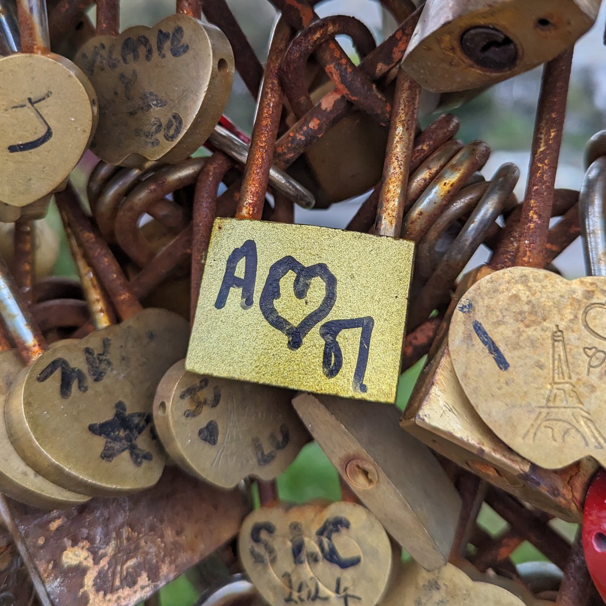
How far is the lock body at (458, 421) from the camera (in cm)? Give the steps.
Edges: (417, 378), (597, 468)
Physical size: about 3.7 cm
Apparent size = sqrt((597 - 417)^2 + (468 - 378)^2) = 201 px
Focal length: about 980 px
Depth = focal length * physical size / apparent size = 980 * 3.7 / 201 = 18.0 cm
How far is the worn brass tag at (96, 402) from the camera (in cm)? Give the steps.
Edges: (137, 312), (136, 492)
Physical size: about 3.6 cm
Apparent size = sqrt((137 - 136)^2 + (492 - 312)^2) = 180 px
Depth = focal length * physical size / apparent size = 980 * 3.6 / 180 = 19.6 cm
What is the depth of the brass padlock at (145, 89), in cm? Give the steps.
Edges: (74, 59), (233, 59)
Physical size: about 3.2 cm
Apparent size = 233 - 74 = 159 px
Depth = focal length * physical size / apparent size = 980 * 3.2 / 159 = 19.7 cm
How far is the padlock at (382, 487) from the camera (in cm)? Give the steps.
Edges: (302, 393), (441, 567)
Physical size: about 4.5 cm
Apparent size = sqrt((441 - 302)^2 + (567 - 393)^2) = 223 px
Depth = focal length * physical size / apparent size = 980 * 4.5 / 223 = 19.8 cm
